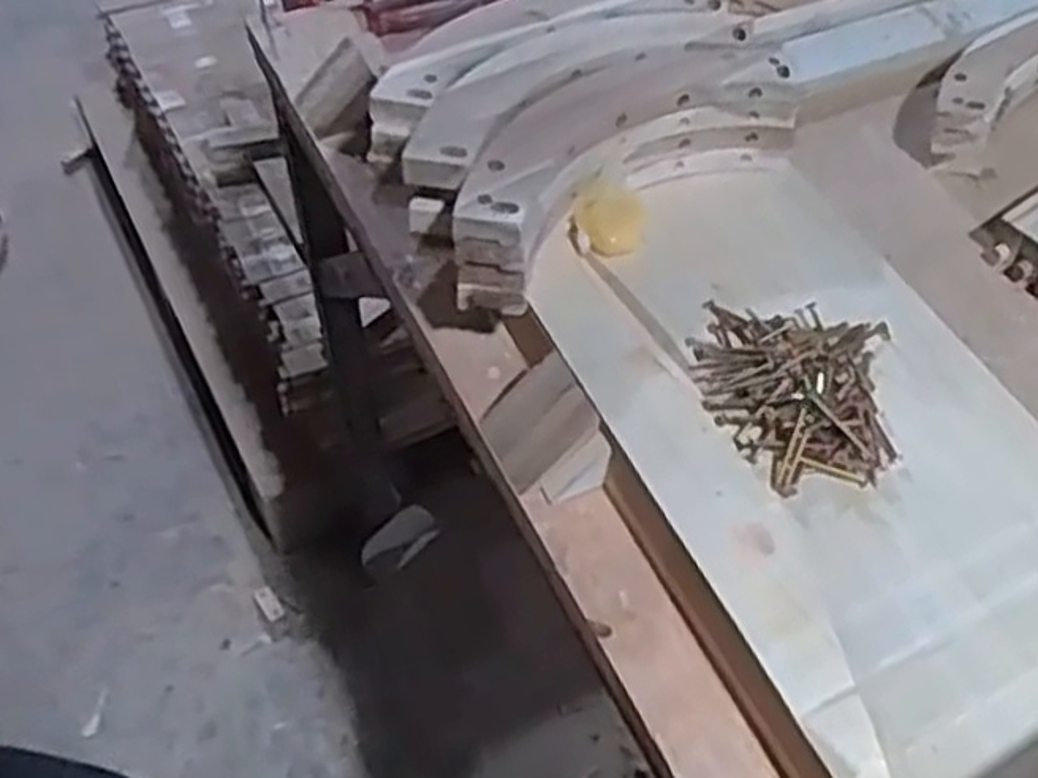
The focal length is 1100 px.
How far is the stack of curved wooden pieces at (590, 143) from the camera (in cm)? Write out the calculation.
Edges: (456, 281), (787, 65)
Physical size ≈ 26.3 cm
Apparent size = sqrt((787 - 456)^2 + (281 - 65)^2) = 395 px
Distance = focal length * physical size / apparent size = 1100 * 26.3 / 395 = 73.2 cm
